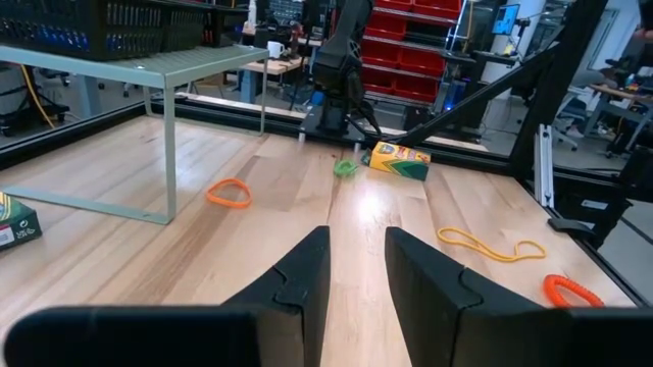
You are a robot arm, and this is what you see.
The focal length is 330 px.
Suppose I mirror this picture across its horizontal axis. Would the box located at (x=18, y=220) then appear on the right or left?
Left.
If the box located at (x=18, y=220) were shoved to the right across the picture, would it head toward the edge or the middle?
The middle.
